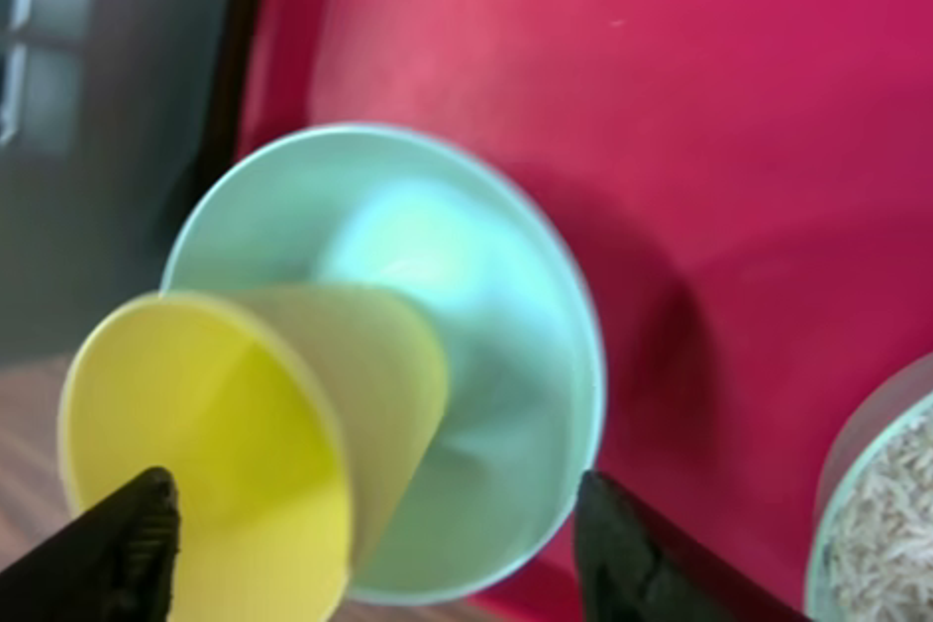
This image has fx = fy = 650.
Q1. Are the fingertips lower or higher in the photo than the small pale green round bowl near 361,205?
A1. Lower

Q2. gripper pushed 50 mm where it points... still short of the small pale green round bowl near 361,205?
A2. Yes

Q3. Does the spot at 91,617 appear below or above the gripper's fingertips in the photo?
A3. Below

